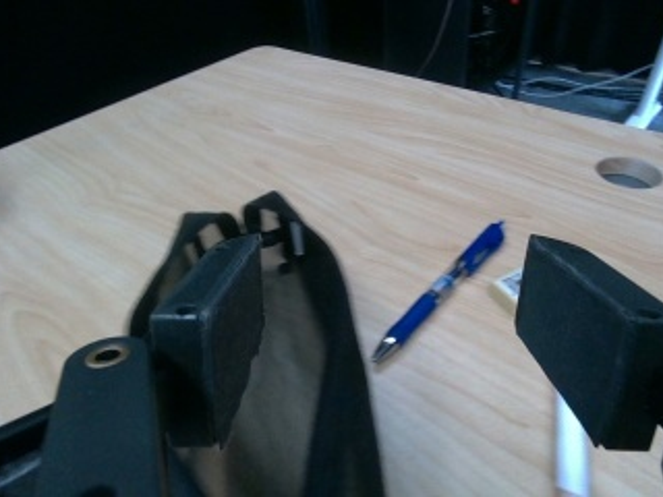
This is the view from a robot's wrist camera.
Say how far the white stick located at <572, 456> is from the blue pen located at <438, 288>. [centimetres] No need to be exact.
11cm.
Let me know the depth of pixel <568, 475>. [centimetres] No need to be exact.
18cm.
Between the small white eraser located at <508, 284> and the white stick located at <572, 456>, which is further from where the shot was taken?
The small white eraser.
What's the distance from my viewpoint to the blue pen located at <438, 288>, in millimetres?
272mm.
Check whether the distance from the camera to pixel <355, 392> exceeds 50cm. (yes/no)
No.
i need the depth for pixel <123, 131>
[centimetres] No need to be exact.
51cm.
